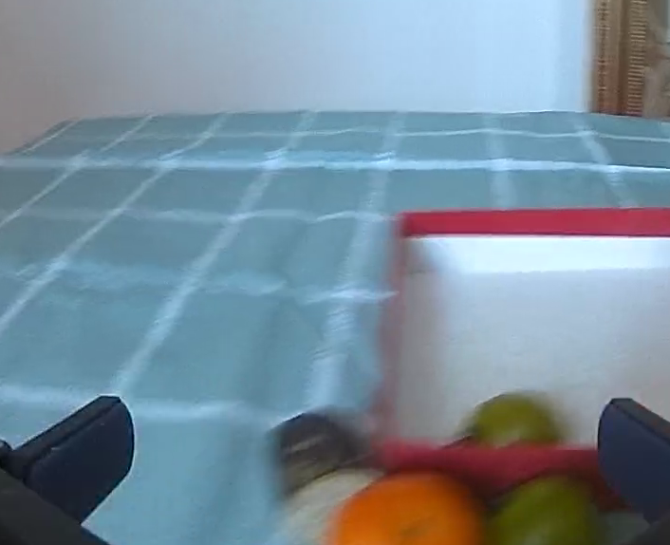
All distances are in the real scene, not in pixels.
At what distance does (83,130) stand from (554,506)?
621mm

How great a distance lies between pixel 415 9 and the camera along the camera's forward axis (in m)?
0.844

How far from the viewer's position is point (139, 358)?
0.305 m

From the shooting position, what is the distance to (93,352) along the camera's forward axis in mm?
309

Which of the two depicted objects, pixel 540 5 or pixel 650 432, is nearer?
pixel 650 432

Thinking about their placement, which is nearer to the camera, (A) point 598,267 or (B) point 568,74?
(A) point 598,267

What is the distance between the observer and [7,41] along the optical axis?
0.787 m

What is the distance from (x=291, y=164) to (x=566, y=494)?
1.289 ft

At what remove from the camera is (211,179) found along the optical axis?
51.8 cm

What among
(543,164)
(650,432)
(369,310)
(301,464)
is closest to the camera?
(650,432)

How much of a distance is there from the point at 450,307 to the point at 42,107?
0.694 metres

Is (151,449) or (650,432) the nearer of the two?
(650,432)

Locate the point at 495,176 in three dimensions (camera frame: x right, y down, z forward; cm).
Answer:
(11.7, -7.0, 50.2)

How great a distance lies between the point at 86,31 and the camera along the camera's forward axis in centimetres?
80.0

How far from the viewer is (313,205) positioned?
462 mm

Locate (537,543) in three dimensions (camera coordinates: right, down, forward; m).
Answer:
(0.053, 0.073, 0.174)

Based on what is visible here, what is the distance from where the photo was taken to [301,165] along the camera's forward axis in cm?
53.5

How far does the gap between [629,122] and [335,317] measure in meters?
0.436

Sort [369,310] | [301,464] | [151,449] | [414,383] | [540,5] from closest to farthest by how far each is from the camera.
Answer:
1. [301,464]
2. [151,449]
3. [414,383]
4. [369,310]
5. [540,5]

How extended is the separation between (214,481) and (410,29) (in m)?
0.737

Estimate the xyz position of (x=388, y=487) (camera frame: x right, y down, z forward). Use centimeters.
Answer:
(1.4, 5.7, 18.2)

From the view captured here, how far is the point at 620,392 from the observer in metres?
0.262

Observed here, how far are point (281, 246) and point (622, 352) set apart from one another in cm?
20.1
